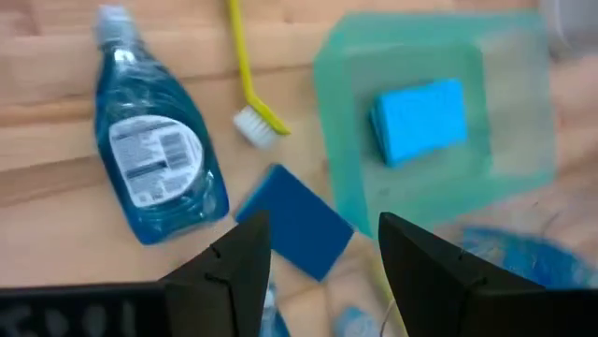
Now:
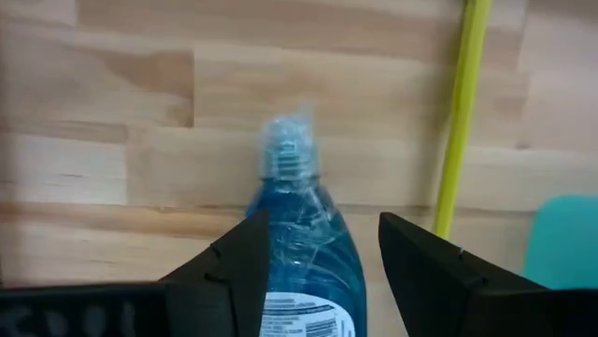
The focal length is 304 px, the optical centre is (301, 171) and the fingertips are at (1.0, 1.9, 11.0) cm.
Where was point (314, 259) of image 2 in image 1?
[151, 87]
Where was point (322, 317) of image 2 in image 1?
[169, 131]
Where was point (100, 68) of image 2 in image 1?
out of view
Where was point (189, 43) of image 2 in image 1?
out of view
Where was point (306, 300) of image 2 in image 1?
[154, 119]
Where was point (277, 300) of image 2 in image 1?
[132, 124]
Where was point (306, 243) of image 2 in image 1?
[141, 77]
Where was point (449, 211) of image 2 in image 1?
[247, 72]
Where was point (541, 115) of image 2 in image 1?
out of view
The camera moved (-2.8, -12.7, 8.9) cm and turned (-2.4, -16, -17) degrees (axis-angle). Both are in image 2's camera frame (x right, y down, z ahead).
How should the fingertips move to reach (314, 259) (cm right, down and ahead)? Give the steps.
In image 1: (151, 87)
Lens distortion: small
With the camera's turn undone = (151, 87) rotated by (2.4, 16, 17) degrees = (273, 55)
Shift in y = 55 − 259 = -204 px
Pixels from centre = 55 − 171 = -116 px
Depth = (focal length × move down − pixels from centre × move ahead) ÷ shift = (304 × (-12.7) − (-116) × 8.9) ÷ (-204) = (-3860.8 − (-1032.4)) ÷ (-204) = -2828.4 ÷ (-204) = 13.9 cm
Right of the camera = (x − centre x) × depth ÷ focal length = (314 − 301) × 13.9 ÷ 304 = 0.6 cm
Down from the camera = (y − centre y) × depth ÷ focal length = (259 − 171) × 13.9 ÷ 304 = 4.0 cm
From the fingertips = (right, down, depth) − fingertips = (0.6, 4.0, 13.9) − (1.0, 1.9, 11.0) = (-0.4, 2.1, 2.9) cm
Between the fingers? no
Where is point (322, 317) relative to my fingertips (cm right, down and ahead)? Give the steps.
In image 1: (169, 131)
Lens distortion: small
With the camera's turn undone = (169, 131) rotated by (2.4, 16, 17) degrees = (277, 99)
Shift in y = 99 − 317 = -218 px
Pixels from centre = 99 − 171 = -72 px
Depth = (focal length × move down − pixels from centre × move ahead) ÷ shift = (304 × (-12.7) − (-72) × 8.9) ÷ (-218) = (-3860.8 − (-640.8)) ÷ (-218) = -3220 ÷ (-218) = 14.8 cm
Right of the camera = (x − centre x) × depth ÷ focal length = (322 − 301) × 14.8 ÷ 304 = 1.0 cm
Down from the camera = (y − centre y) × depth ÷ focal length = (317 − 171) × 14.8 ÷ 304 = 7.1 cm
From the fingertips = (right, down, depth) − fingertips = (1.0, 7.1, 14.8) − (1.0, 1.9, 11.0) = (0.0, 5.2, 3.8) cm
Between the fingers? no
